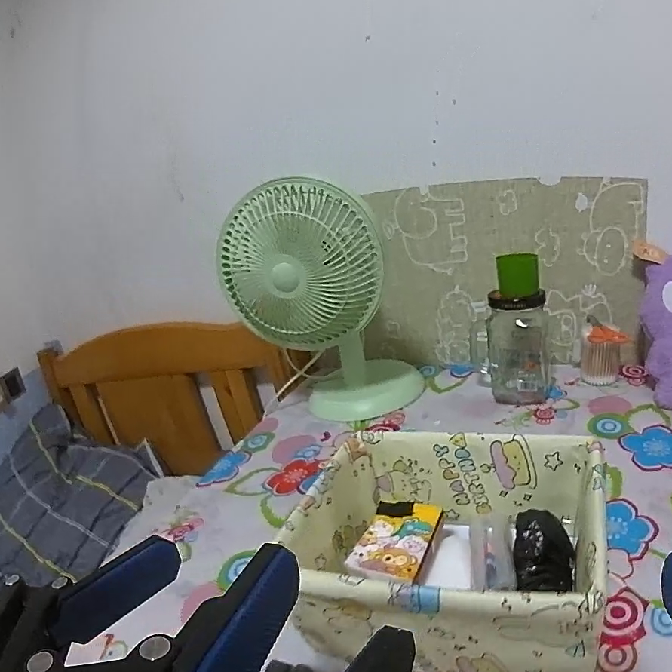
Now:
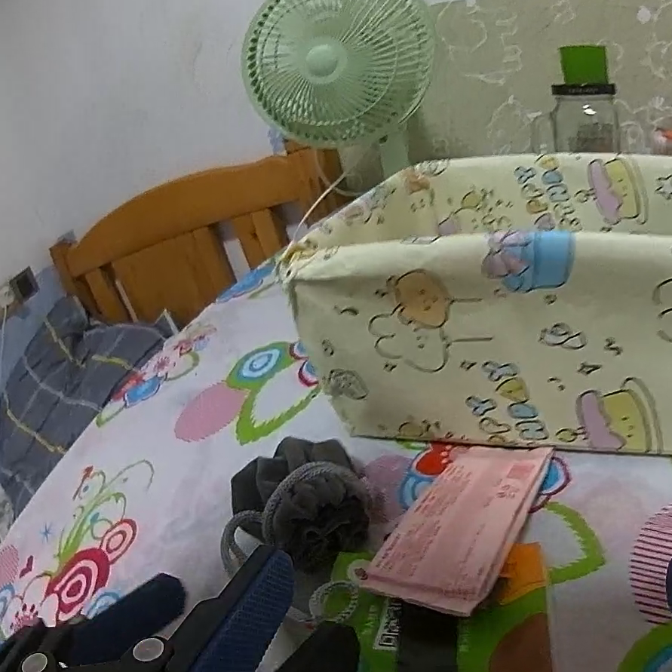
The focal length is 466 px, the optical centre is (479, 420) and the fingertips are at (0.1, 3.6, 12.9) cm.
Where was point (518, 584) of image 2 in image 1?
out of view
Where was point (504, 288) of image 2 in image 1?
[402, 610]
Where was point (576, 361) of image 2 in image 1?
[451, 644]
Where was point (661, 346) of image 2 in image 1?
[503, 641]
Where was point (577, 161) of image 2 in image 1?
[481, 441]
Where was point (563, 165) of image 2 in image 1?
[470, 444]
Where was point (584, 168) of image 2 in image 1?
[487, 447]
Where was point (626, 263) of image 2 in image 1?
[472, 610]
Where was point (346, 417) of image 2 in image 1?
[311, 644]
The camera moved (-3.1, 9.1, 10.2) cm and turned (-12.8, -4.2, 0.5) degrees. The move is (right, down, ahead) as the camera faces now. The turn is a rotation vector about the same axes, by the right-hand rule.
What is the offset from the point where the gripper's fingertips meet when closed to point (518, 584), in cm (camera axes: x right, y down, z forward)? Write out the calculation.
In image 1: out of view, so can't triangulate
Depth ≈ 13.3 cm
Right of the camera ≈ 1.2 cm
Down from the camera ≈ 4.9 cm
Offset = (right, down, depth) - fingertips = (1.2, 4.9, 13.3) - (0.1, 3.6, 12.9) = (1.1, 1.3, 0.4) cm
Would closing now pinch that exact spot? maybe
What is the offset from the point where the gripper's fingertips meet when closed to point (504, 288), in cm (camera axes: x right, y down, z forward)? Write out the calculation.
In image 1: (402, 610)
Lens distortion: too large to triangulate
Depth ≈ 14.8 cm
Right of the camera = (x - centre x) · depth / focal length = (504 - 479) · 14.8 / 466 = 0.8 cm
Down from the camera = (y - centre y) · depth / focal length = (288 - 420) · 14.8 / 466 = -4.2 cm
Offset = (right, down, depth) - fingertips = (0.8, -4.2, 14.8) - (0.1, 3.6, 12.9) = (0.7, -7.8, 1.9) cm
Would closing now pinch that exact spot? no
